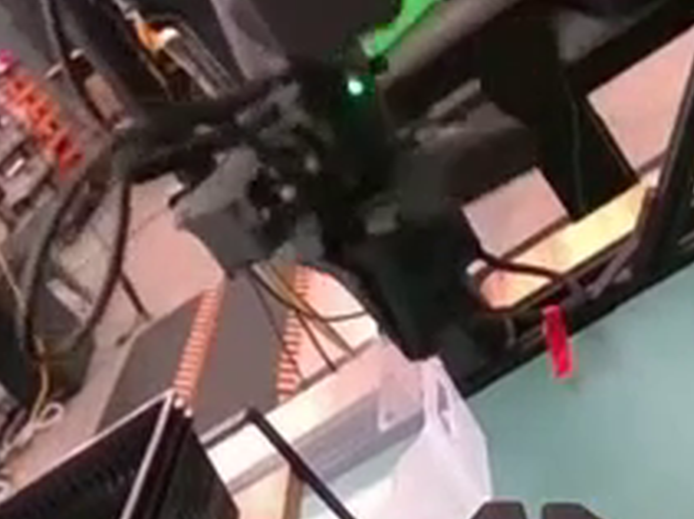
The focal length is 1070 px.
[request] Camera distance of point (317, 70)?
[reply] About 47.8 cm.
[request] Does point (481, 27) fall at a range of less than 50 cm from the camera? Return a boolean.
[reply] false
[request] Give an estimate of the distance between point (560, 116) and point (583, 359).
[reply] That's roughly 46.8 cm.
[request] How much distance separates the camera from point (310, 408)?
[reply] Roughly 80.1 cm.
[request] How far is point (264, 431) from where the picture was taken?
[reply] The depth is 50.3 cm.
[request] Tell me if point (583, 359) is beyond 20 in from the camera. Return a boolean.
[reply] true
